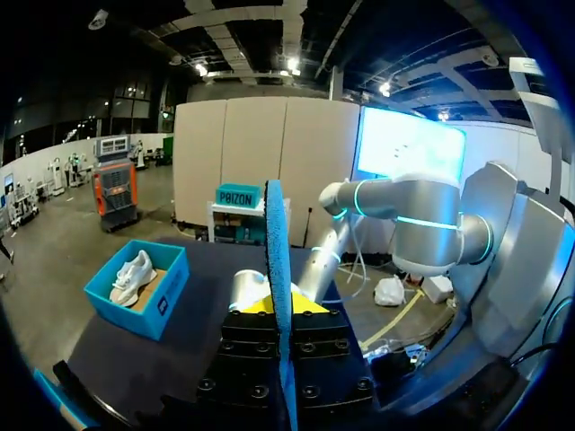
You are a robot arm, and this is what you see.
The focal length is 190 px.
Measured from the camera, is the spot at column 367, row 146 farther than the spot at column 384, row 101?

Nope

Is the camera more than 6 metres away from the spot at column 293, row 215?

Nope

Work out how far the spot at column 388, row 112 is from the camera's viewpoint. Measure in meters. Leave out the unit.

1.39

How far away from the viewer does the spot at column 173, row 96 sit in meters? Leave out the unit.

5.06

From the camera's point of view, is the spot at column 349, row 130 more than 4.1 metres away?

Nope

Estimate depth: the spot at column 312, row 223. Measure in meters. Leave out the unit.

2.25

Between the spot at column 312, row 223 and the spot at column 349, row 130, how far is it in meters? Leave out the unit.

1.15

